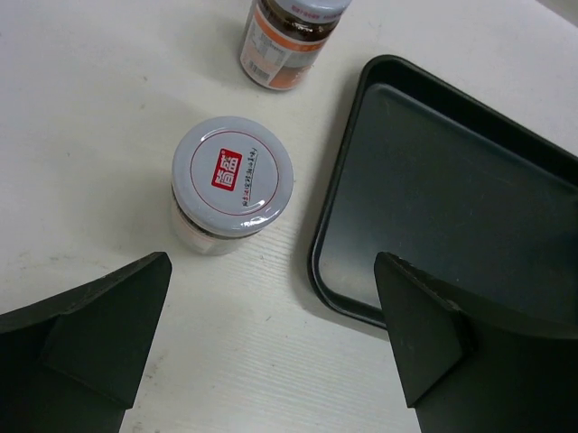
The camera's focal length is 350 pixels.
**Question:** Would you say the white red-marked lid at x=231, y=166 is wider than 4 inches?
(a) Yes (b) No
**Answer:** b

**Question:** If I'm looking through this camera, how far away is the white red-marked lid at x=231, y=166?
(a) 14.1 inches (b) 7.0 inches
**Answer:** b

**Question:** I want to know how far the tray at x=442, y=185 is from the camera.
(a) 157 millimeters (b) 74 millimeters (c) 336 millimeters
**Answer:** c

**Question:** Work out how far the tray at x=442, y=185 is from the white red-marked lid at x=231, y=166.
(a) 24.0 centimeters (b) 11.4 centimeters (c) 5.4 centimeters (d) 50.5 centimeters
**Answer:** a

